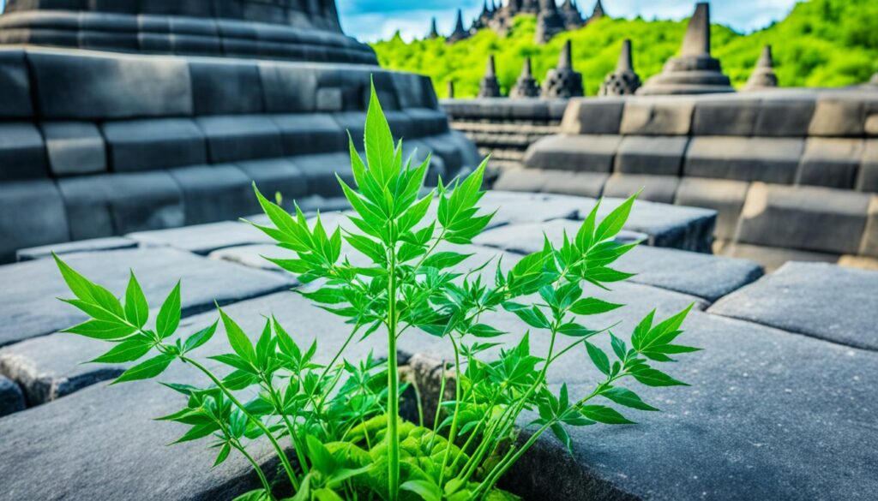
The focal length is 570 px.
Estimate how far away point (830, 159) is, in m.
2.805
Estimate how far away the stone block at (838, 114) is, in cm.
286.5
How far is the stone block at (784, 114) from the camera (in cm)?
305.3
